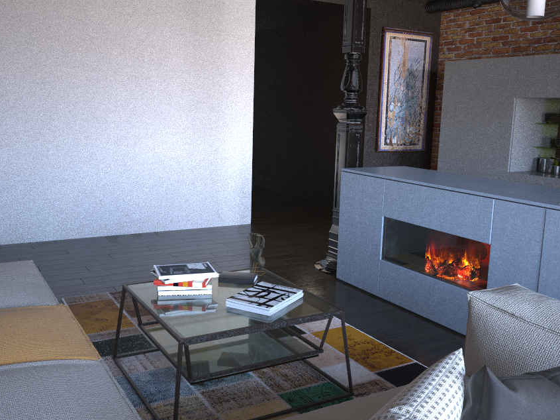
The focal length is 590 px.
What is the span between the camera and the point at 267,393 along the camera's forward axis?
2.62 meters

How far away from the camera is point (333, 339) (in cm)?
325

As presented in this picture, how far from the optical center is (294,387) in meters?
2.69

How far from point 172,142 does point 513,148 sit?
3.36m

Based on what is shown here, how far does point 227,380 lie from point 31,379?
3.58 ft

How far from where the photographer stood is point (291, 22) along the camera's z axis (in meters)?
8.10

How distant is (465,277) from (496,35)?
427 centimetres

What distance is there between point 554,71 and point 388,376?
3738 millimetres

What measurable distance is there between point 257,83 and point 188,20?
3568 millimetres

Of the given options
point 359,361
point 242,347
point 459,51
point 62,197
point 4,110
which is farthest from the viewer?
point 459,51

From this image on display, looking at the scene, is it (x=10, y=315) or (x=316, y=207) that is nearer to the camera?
(x=10, y=315)

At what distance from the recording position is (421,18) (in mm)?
7158

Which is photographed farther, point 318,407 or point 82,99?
point 82,99

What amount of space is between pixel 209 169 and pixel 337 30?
105 inches

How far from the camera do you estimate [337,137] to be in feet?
15.0

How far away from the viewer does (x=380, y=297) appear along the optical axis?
13.1 feet

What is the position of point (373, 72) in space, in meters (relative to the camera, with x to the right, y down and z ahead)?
(1.11, -1.62, 6.92)

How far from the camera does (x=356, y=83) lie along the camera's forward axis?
14.5 feet

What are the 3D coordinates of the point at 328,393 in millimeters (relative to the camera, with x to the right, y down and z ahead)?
(218, 821, 2642)

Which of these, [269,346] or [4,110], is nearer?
[269,346]

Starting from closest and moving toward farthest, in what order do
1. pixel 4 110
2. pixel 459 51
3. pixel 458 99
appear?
pixel 4 110
pixel 458 99
pixel 459 51

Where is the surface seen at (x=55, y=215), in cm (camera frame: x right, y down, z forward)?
(-205, 5, 536)

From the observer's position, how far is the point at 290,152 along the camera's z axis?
8.49 metres
